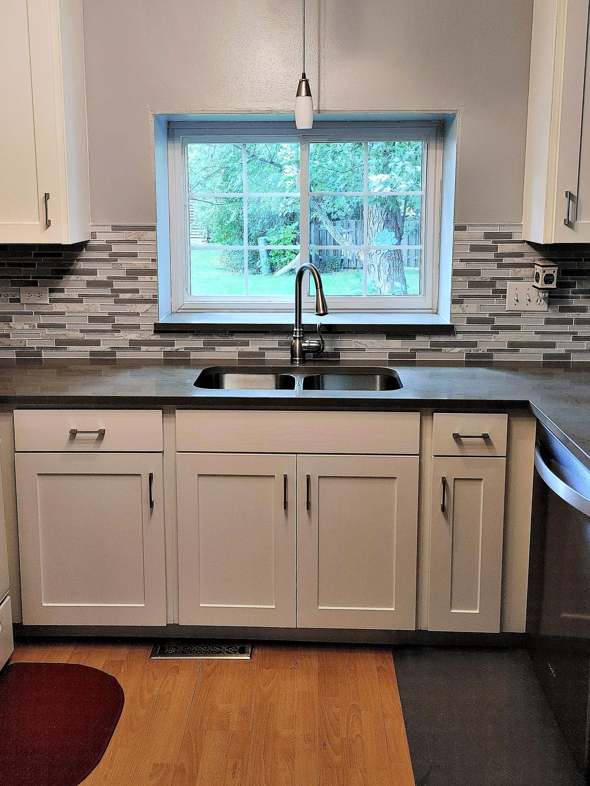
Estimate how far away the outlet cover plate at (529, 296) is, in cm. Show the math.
Endpoints: (506, 296), (547, 296)
Actual span ≈ 15.5 cm
Span in the image = 547 - 506 = 41 px
Focal length ≈ 680 px
Depth = focal length * actual span / span in the image = 680 * 15.5 / 41 = 257.1 cm
